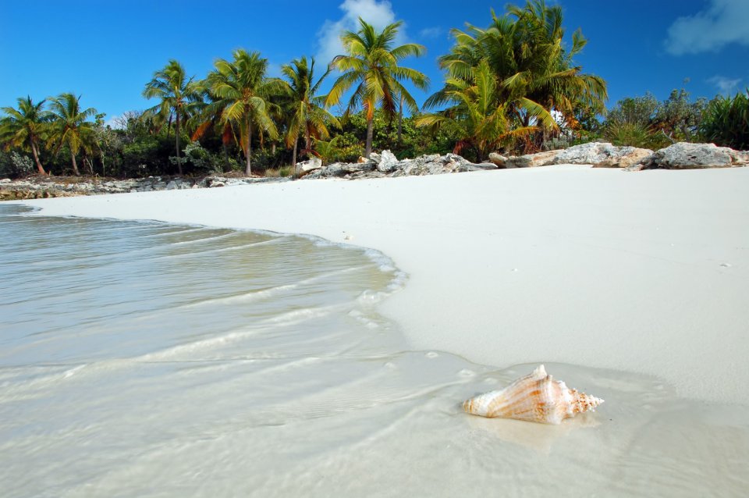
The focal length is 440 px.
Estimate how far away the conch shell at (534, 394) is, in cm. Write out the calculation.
Edge pixels: (472, 398), (594, 409)
Physical span: about 34.2 cm
Span in the image = sqrt((594 - 472)^2 + (409 - 398)^2) = 122 px
Distance from the camera = focal length * physical span / span in the image = 440 * 34.2 / 122 = 123.3 cm
